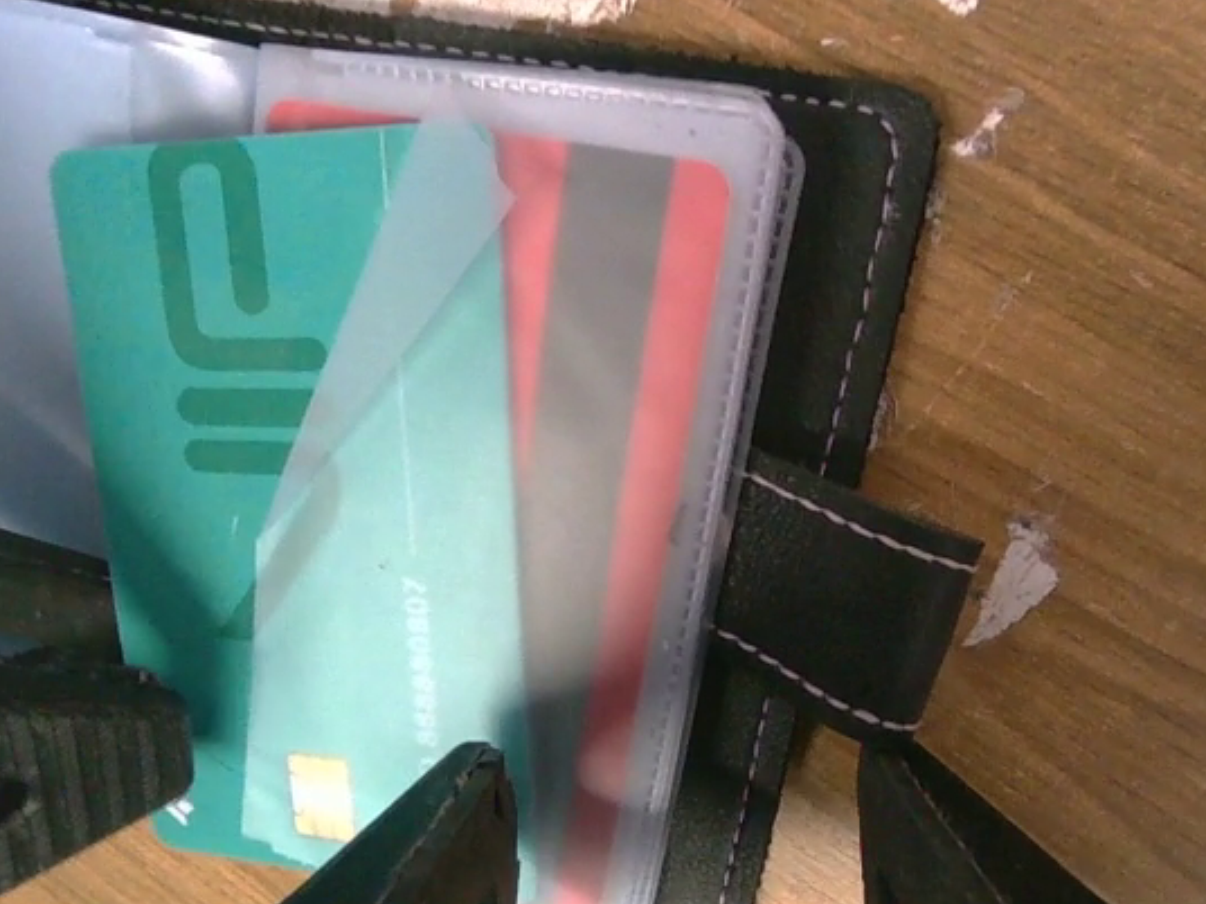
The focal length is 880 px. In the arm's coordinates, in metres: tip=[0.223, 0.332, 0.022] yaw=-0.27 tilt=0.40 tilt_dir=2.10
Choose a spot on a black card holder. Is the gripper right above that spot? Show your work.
Black card holder: pixel (847, 657)
Spot straight below the gripper: (687, 789)
Offset right in the picture ~ 0.018 m
Offset up in the picture ~ 0.018 m
Picture right, in the arm's axes = (cos(yaw), sin(yaw)) = (cos(-0.27), sin(-0.27)) = (0.964, -0.267)
Picture up, in the arm's axes = (-sin(yaw), cos(yaw)) = (0.267, 0.964)
Move = offset right * picture right + offset up * picture up = 0.018 * (0.964, -0.267) + 0.018 * (0.267, 0.964) = (0.022, 0.013) m
Goal = tip + move = (0.223, 0.332) + (0.022, 0.013) = (0.245, 0.345) m
Length of the move = sqrt(0.022**2 + 0.013**2) = 0.026 m
Lined up (within 0.02 m)? 0.026 >= 0.02, so no
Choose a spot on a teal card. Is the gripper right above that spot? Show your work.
Teal card: pixel (286, 297)
Spot straight below the gripper: (687, 789)
Offset right in the picture ~ -0.042 m
Offset up in the picture ~ 0.053 m
Picture right, in the arm's axes = (cos(yaw), sin(yaw)) = (cos(-0.27), sin(-0.27)) = (0.964, -0.267)
Picture up, in the arm's axes = (-sin(yaw), cos(yaw)) = (0.267, 0.964)
Move = offset right * picture right + offset up * picture up = -0.042 * (0.964, -0.267) + 0.053 * (0.267, 0.964) = (-0.026, 0.062) m
Goal = tip + move = (0.223, 0.332) + (-0.026, 0.062) = (0.197, 0.394) m
Length of the move = sqrt((-0.026)**2 + 0.062**2) = 0.067 m
Lined up (within 0.02 m)? 0.067 >= 0.02, so no
